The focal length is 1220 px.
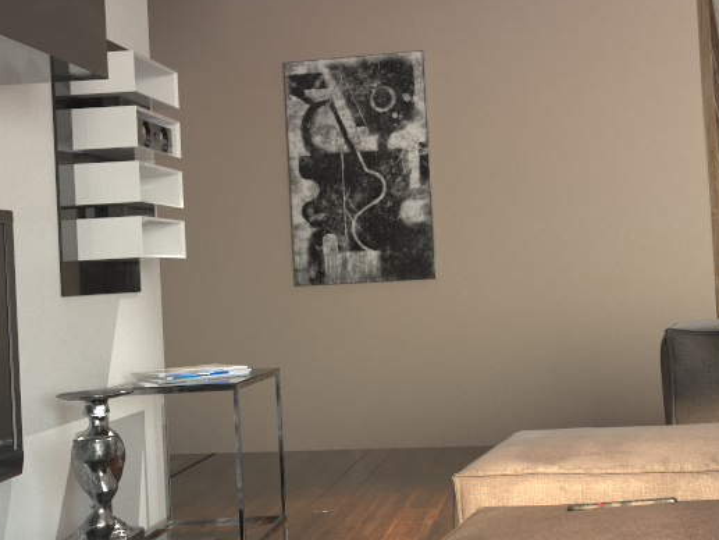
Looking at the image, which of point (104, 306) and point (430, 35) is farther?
point (430, 35)

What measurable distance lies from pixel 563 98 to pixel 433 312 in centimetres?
127

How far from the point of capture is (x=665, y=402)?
368cm

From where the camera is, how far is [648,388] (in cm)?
591

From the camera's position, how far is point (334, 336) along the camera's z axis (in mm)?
6431

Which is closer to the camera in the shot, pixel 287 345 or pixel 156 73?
pixel 156 73

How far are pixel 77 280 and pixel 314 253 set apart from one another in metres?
2.39

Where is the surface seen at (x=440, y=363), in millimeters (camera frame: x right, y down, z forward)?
(411, 478, 6249)

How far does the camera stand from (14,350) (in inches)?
133

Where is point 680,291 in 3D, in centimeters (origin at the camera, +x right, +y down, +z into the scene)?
(157, 11, 585)

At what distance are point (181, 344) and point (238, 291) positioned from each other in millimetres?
428

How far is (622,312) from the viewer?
595 cm

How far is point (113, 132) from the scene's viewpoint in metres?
4.14

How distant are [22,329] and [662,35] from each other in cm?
350

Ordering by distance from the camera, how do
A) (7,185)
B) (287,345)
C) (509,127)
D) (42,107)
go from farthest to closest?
1. (287,345)
2. (509,127)
3. (42,107)
4. (7,185)

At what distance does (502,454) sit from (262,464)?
3072 mm

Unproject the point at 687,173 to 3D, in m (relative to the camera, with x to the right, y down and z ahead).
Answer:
(1.60, -0.47, 5.83)

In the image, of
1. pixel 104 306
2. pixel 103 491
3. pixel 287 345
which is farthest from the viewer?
pixel 287 345

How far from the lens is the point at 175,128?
4566mm

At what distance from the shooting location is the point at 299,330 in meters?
6.49

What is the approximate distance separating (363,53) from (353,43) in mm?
75

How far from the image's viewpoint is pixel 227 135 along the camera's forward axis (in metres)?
6.61
